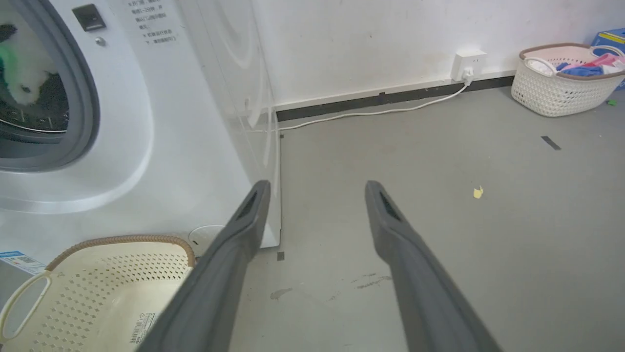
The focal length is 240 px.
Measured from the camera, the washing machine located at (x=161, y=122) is 28.5 centimeters away.
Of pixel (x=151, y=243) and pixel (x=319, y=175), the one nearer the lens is pixel (x=151, y=243).
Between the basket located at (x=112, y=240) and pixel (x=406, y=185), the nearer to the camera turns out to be the basket located at (x=112, y=240).
